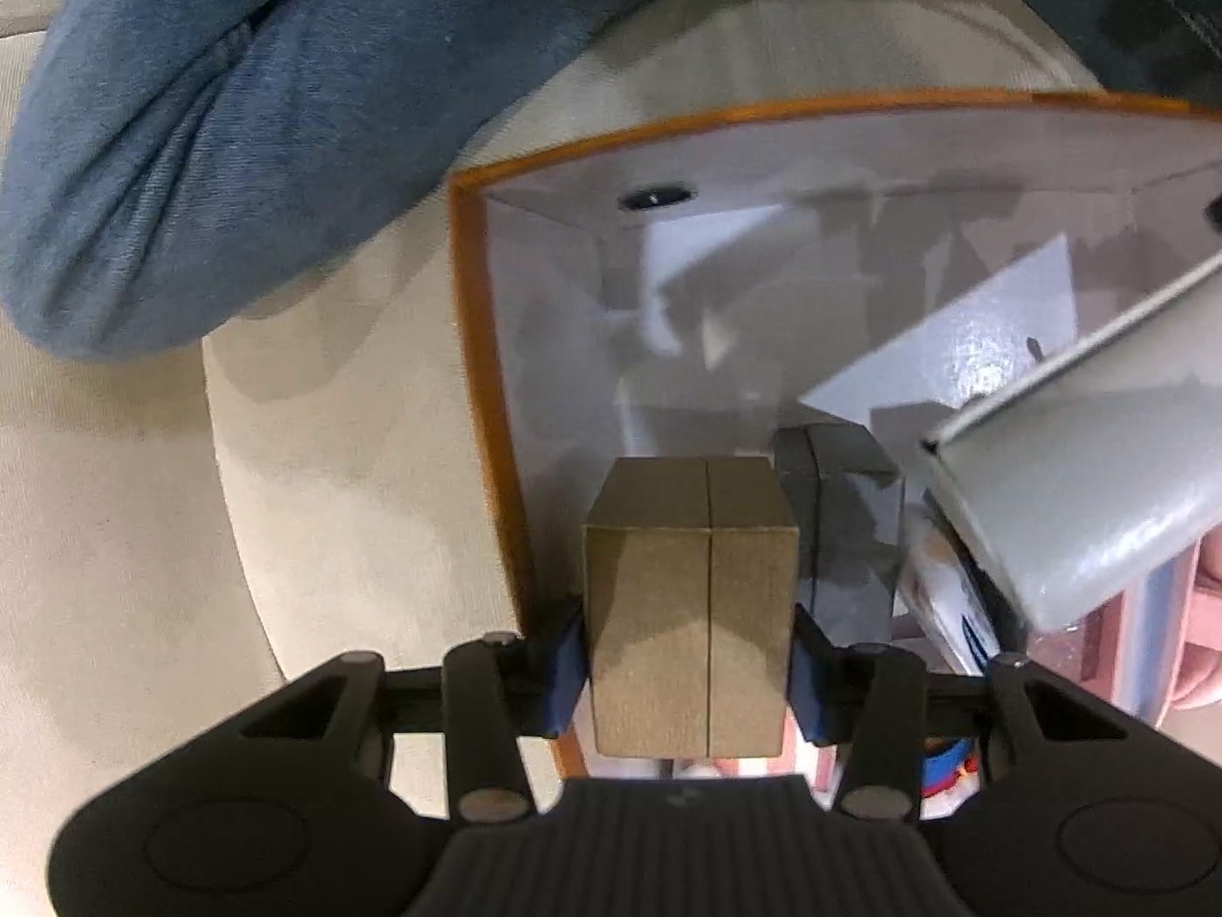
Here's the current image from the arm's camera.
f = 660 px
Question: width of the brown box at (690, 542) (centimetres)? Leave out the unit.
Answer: 3.8

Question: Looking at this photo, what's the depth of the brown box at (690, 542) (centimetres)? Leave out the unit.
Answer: 11.5

